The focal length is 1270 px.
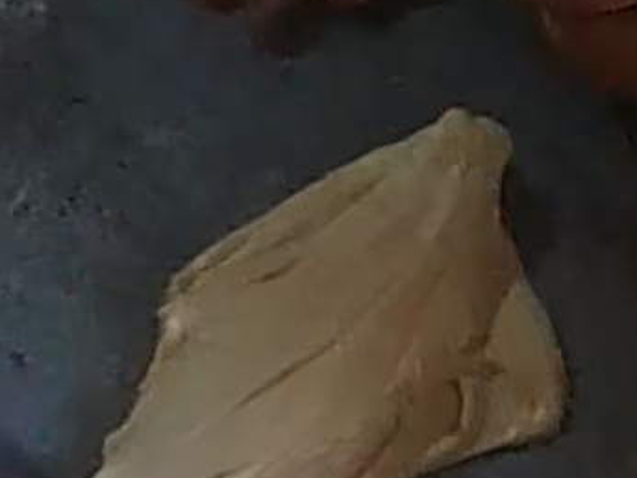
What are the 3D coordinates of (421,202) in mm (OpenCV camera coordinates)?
(48, -17, 596)

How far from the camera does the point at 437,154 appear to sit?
1.990ft

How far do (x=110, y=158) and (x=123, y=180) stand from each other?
15mm

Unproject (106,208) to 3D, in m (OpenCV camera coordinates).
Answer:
(-0.106, -0.015, 0.633)

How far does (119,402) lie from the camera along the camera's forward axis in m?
0.574

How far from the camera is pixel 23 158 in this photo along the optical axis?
0.648m

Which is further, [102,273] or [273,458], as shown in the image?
[102,273]

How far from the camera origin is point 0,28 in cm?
67.5

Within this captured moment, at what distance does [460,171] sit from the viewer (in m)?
0.607

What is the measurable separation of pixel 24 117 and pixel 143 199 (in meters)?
0.082

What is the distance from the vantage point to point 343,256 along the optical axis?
58.9 centimetres

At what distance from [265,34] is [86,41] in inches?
3.77

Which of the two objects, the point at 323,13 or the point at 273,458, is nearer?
the point at 273,458

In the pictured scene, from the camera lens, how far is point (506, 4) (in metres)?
0.589

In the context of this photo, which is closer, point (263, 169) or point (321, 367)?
point (321, 367)

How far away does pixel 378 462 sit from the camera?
0.564 meters

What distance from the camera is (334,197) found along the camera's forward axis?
60.4 cm

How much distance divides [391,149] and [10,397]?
0.707 feet

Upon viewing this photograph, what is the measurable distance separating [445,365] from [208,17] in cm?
22.9

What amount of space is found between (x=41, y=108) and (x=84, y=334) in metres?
0.136

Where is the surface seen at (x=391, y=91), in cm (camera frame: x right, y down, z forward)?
(3.6, -7.2, 62.7)
